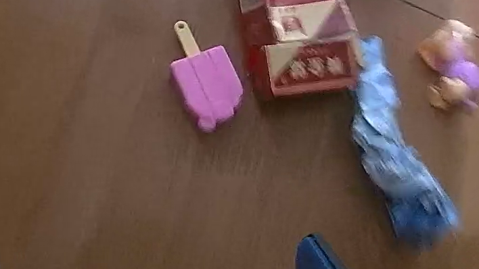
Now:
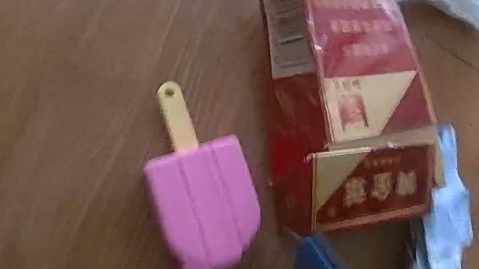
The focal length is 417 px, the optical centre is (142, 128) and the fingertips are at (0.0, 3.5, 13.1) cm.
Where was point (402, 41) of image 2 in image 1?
out of view
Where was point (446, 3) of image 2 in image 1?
out of view
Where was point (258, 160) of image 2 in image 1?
[240, 62]
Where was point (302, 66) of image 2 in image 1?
[258, 3]
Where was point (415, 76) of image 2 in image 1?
[336, 2]
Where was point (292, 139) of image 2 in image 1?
[258, 46]
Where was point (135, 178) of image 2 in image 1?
[165, 78]
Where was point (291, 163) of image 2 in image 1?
[257, 59]
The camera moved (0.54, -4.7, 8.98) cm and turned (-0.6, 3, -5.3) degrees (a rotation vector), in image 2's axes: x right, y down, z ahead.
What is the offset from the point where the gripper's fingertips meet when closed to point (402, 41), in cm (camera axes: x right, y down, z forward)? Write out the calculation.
Same point in image 1: out of view, so can't triangulate
Depth ≈ 14.0 cm
Right of the camera ≈ 10.4 cm
Down from the camera ≈ -3.5 cm
From the fingertips = (right, down, depth) − fingertips = (10.4, -3.5, 14.0) − (0.0, 3.5, 13.1) = (10.4, -7.0, 0.9) cm
Between the fingers? no
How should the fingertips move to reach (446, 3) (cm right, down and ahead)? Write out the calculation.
Same point in image 1: out of view, so can't triangulate
Depth ≈ 15.9 cm
Right of the camera ≈ 15.0 cm
Down from the camera ≈ -6.2 cm
From the fingertips = (right, down, depth) − fingertips = (15.0, -6.2, 15.9) − (0.0, 3.5, 13.1) = (15.0, -9.7, 2.8) cm
Between the fingers? no
